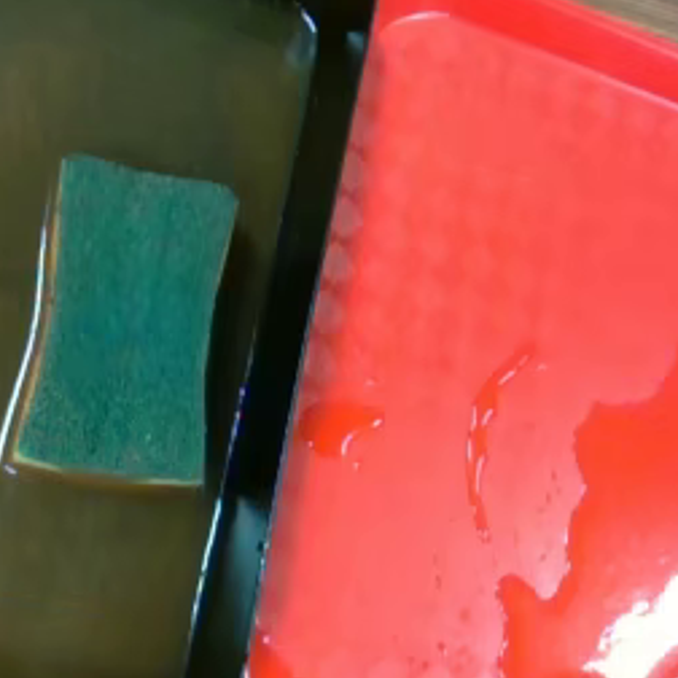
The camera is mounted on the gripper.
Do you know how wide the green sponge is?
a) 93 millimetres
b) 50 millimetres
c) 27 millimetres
b
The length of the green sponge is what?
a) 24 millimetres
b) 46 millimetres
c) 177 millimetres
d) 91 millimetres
d
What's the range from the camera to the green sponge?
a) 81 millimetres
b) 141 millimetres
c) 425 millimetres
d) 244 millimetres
d
